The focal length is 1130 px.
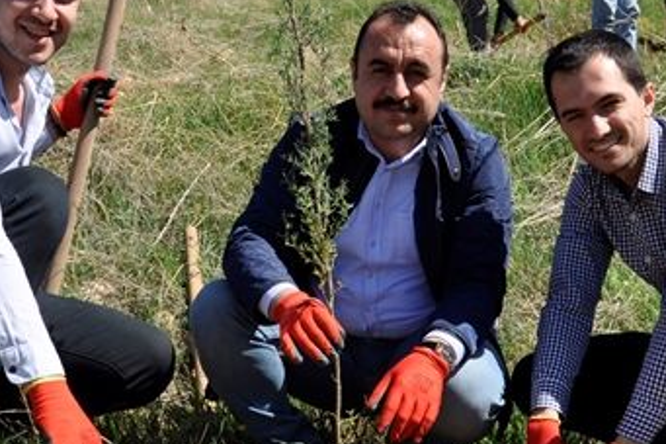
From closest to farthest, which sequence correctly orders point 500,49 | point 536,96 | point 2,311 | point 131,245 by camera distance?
point 2,311 → point 131,245 → point 536,96 → point 500,49

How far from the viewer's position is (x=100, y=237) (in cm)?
399

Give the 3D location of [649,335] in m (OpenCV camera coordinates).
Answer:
(0.72, 0.26, 2.65)

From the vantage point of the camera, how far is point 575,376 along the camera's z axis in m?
2.55

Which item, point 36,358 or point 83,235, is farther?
point 83,235

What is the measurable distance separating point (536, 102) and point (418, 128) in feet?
9.05

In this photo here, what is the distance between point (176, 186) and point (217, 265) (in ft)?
1.98

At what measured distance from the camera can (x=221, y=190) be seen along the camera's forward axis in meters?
4.37

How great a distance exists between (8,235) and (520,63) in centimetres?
365

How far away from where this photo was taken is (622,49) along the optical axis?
2413 millimetres

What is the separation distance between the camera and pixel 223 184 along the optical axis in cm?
439

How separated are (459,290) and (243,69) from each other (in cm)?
313

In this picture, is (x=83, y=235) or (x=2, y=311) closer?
(x=2, y=311)

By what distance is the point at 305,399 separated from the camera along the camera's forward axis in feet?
8.93

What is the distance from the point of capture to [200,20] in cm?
719

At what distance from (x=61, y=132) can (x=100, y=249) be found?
107 centimetres

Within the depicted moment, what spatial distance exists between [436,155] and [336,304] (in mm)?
426

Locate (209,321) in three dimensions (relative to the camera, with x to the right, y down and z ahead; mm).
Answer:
(-286, 231, 2630)

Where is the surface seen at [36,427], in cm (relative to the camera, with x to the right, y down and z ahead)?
(-64, 44, 243)

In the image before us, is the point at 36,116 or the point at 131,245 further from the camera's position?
the point at 131,245

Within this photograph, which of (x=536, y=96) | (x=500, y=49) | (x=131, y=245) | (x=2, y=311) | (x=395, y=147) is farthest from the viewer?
(x=500, y=49)

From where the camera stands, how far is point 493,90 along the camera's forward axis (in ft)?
17.4

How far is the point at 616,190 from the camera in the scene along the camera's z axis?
253cm
